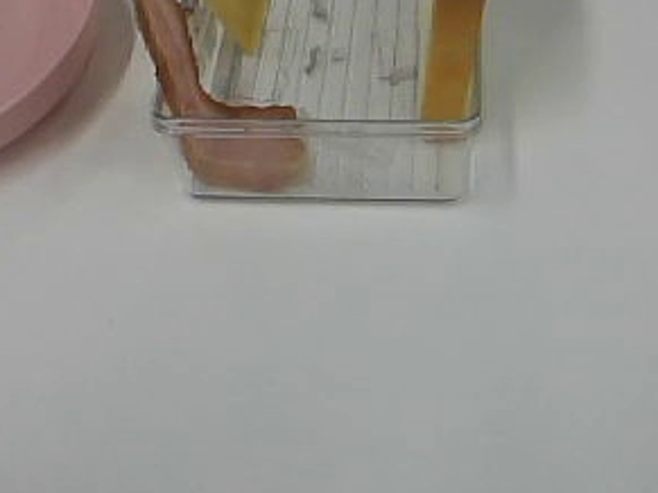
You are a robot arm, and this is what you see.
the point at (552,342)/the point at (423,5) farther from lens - the point at (423,5)
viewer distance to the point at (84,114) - 52.8cm
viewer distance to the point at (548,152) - 49.2cm
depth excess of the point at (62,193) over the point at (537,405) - 8.8cm
